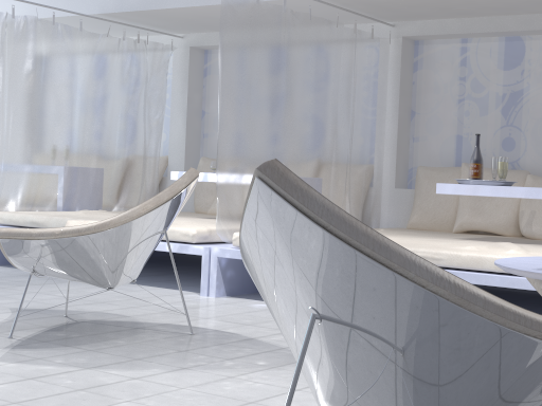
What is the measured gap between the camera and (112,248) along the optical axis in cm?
406

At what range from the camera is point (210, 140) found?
8675 mm

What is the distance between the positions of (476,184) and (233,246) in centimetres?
153

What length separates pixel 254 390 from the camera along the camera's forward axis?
3.22 m

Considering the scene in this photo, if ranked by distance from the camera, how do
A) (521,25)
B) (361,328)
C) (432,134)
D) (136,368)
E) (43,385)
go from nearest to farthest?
1. (361,328)
2. (43,385)
3. (136,368)
4. (521,25)
5. (432,134)

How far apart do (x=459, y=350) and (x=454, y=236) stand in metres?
4.71

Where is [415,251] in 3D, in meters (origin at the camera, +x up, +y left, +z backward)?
(-0.25, -0.76, -4.88)

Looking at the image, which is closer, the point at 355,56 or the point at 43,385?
the point at 43,385

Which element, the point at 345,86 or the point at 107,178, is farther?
the point at 107,178

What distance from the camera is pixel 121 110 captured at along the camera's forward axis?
8109 millimetres

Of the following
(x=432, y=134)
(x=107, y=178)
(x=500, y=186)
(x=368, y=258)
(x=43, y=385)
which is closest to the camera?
(x=368, y=258)

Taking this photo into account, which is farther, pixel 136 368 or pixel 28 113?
pixel 28 113

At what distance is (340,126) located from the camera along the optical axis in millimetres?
6736

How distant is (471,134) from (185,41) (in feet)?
9.54

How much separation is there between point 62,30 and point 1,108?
0.86 m

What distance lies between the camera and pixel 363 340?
5.68 feet

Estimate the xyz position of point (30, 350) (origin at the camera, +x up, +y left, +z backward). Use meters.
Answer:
(-0.58, 0.94, -3.84)

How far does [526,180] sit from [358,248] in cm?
514

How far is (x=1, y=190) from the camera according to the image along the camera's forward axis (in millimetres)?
7221

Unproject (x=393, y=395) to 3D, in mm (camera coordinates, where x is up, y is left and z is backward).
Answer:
(-365, -230, -1758)

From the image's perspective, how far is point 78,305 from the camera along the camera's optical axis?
5177mm

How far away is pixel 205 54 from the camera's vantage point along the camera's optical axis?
8.71 meters

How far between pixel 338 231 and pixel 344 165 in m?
5.20
